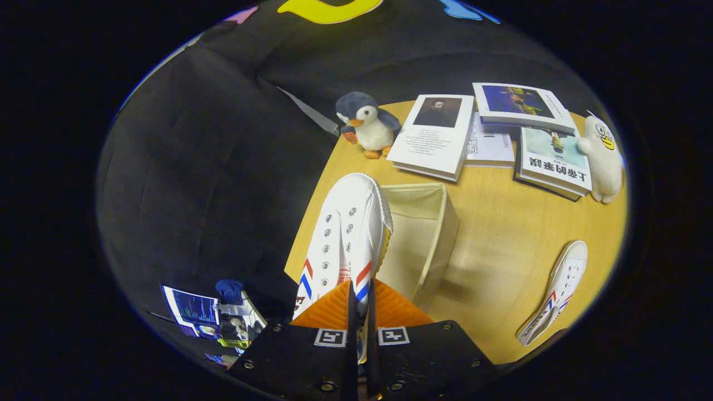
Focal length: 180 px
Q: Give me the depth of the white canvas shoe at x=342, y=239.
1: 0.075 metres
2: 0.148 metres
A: 2
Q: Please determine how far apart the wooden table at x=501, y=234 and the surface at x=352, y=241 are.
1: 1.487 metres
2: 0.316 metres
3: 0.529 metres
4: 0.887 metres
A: 2
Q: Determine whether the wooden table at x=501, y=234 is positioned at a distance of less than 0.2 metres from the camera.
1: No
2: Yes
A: 1
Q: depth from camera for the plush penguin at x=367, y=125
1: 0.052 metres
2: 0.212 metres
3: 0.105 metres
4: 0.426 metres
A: 4
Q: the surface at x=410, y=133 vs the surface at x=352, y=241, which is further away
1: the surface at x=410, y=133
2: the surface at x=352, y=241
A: 1
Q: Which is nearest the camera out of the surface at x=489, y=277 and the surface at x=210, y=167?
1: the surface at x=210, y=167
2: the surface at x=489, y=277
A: 2
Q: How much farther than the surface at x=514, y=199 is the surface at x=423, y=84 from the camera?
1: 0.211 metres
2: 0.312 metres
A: 1
